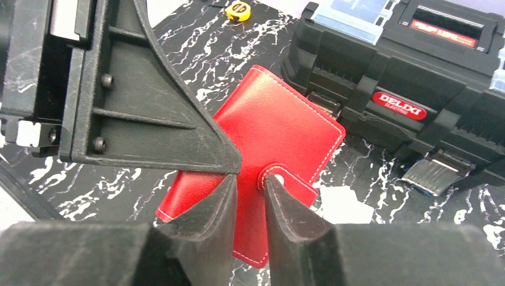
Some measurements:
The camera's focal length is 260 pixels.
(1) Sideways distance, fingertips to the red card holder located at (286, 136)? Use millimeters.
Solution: Close to 23 millimeters to the right.
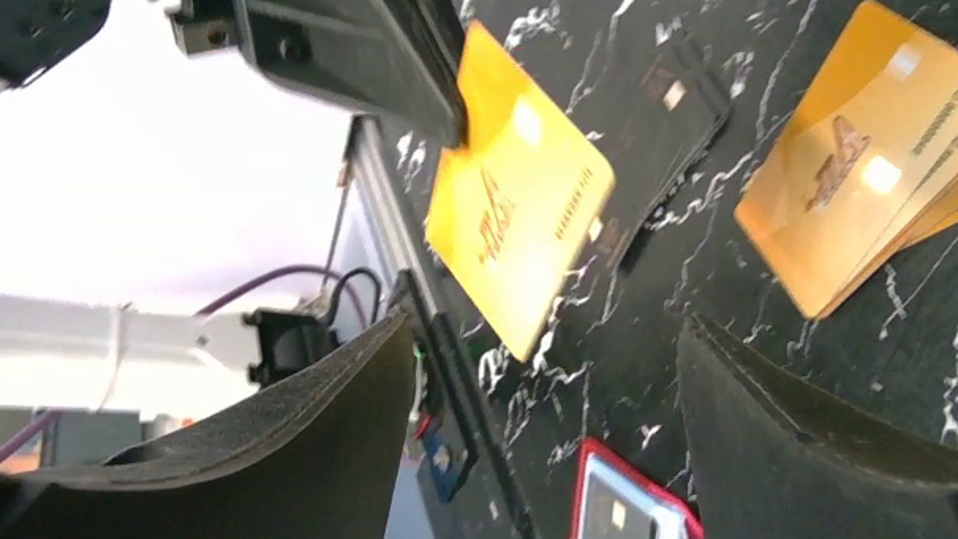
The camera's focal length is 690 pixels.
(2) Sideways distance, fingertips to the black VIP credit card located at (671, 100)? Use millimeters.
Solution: Close to 57 millimeters to the right.
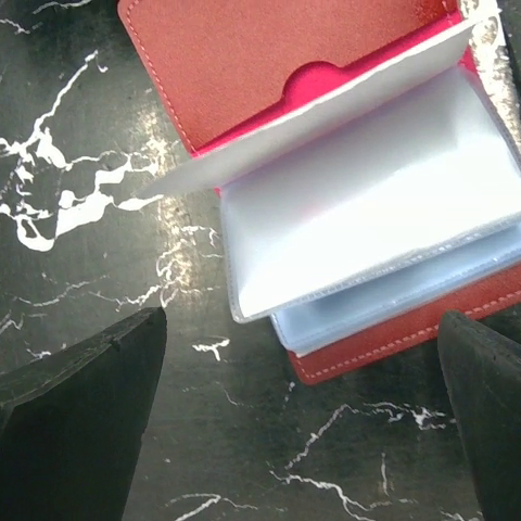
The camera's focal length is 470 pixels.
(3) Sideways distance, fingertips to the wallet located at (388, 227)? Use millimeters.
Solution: Close to 26 millimeters to the right.
